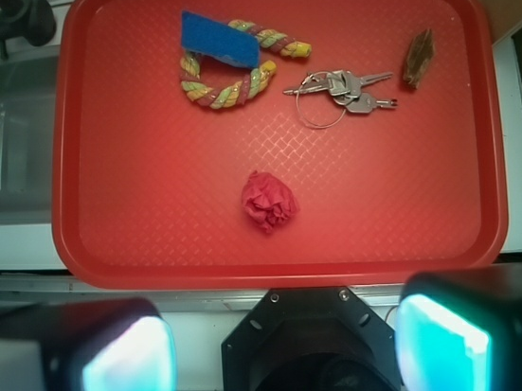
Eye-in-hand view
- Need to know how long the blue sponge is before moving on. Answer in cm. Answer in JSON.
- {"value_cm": 6.7}
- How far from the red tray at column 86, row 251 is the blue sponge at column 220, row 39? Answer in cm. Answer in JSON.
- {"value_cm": 22.4}
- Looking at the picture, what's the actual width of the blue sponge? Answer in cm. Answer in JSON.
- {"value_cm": 3.1}
